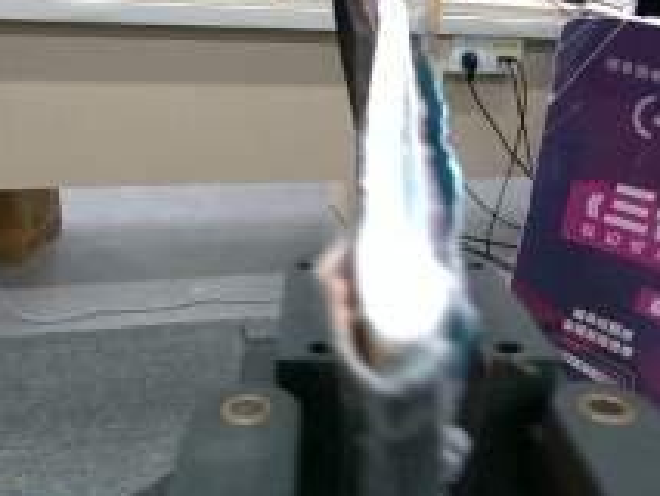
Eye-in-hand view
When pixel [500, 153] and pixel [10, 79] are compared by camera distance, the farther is pixel [500, 153].
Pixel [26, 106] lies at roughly 133 centimeters from the camera.
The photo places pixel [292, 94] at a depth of 146 centimeters.
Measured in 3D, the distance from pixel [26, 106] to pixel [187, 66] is 33 centimeters.
